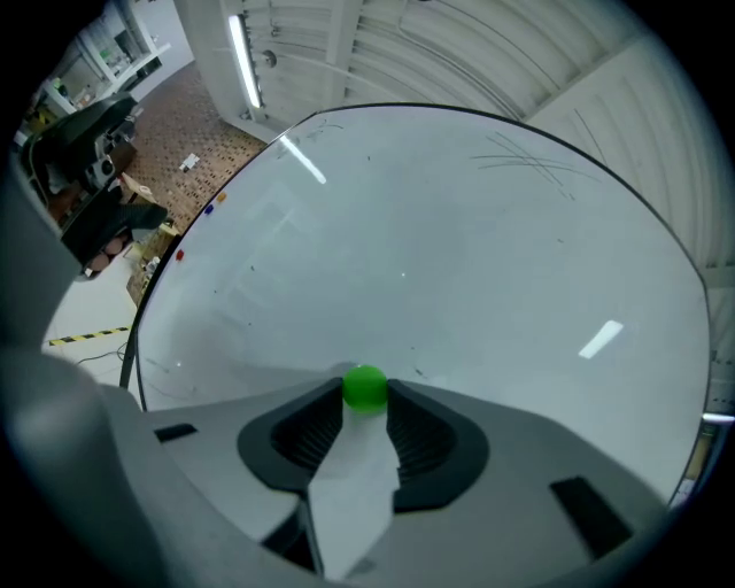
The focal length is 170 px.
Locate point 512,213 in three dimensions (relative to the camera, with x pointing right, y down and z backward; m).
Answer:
(0.136, -0.074, -0.126)

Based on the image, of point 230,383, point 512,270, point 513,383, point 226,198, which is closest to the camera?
point 513,383

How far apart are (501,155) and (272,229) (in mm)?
309

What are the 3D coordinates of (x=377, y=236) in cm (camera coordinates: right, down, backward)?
(0.9, -5.0, -15.0)

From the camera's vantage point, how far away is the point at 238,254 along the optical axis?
19.8 centimetres

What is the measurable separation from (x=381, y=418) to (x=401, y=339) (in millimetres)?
54

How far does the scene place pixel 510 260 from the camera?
0.373ft

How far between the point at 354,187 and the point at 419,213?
8.7cm

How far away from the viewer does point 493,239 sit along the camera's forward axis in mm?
123

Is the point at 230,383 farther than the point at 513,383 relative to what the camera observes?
Yes

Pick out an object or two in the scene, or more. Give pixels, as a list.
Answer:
- green magnet (366, 387)

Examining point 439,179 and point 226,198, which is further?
point 226,198

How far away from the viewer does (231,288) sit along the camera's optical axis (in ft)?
0.584

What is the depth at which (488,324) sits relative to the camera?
104 mm

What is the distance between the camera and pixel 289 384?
122 millimetres

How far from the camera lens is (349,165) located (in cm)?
20.5

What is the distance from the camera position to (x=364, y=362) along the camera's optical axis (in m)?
0.115

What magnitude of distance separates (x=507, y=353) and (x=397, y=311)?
8.1cm
